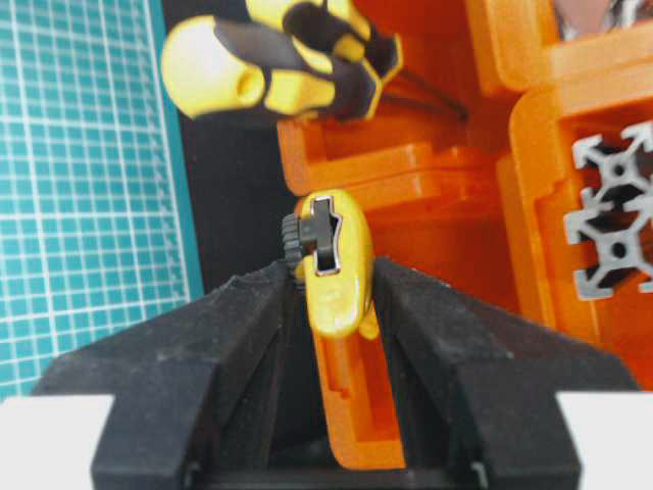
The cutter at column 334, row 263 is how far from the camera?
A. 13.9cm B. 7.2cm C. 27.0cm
A
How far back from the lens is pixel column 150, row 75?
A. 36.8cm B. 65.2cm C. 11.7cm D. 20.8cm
A
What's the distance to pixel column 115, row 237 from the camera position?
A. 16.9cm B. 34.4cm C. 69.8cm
B
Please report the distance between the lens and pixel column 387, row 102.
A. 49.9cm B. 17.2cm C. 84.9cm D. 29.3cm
D
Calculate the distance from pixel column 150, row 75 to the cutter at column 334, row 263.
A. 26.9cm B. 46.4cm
A
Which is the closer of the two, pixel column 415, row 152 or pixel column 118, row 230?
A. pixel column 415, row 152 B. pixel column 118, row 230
A
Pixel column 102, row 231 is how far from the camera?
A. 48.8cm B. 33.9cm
B
